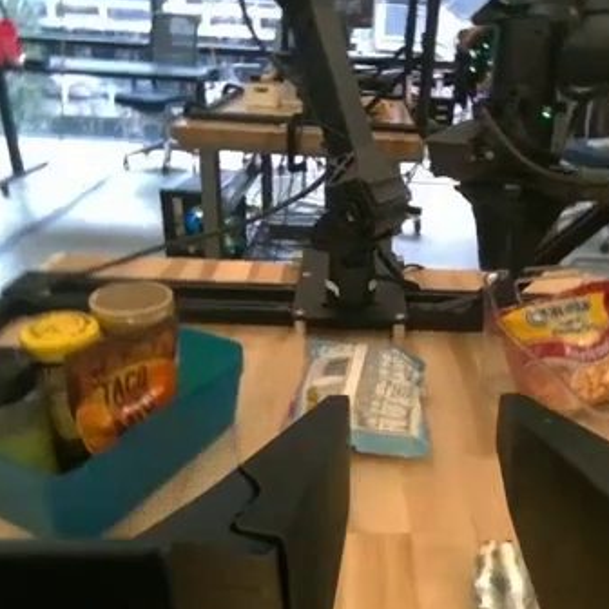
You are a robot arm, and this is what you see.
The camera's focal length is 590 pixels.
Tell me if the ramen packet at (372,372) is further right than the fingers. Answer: No
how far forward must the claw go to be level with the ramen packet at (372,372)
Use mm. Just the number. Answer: 350
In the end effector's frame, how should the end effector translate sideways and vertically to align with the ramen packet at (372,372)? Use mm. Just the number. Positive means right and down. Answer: [-17, 152]
